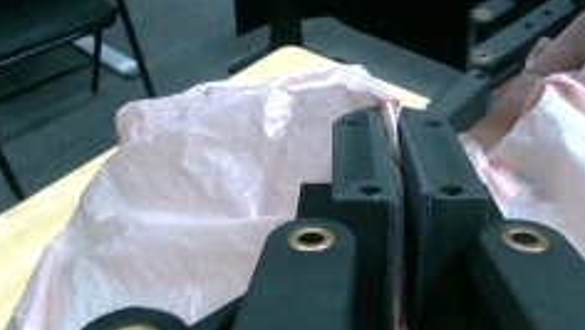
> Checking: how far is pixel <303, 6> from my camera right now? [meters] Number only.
1.791
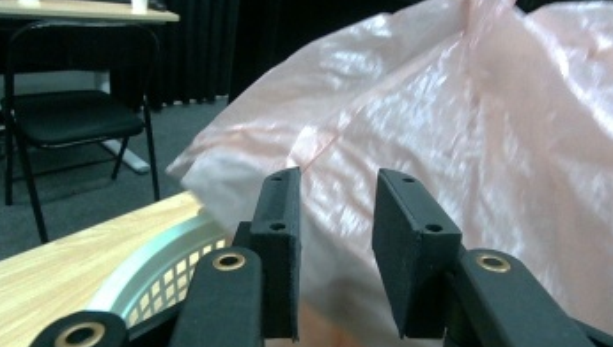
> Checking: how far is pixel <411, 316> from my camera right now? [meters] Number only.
0.081
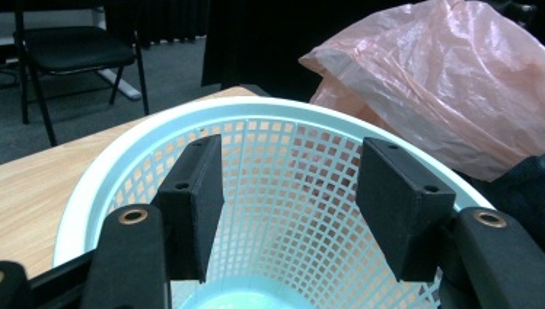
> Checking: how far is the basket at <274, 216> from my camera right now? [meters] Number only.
0.288
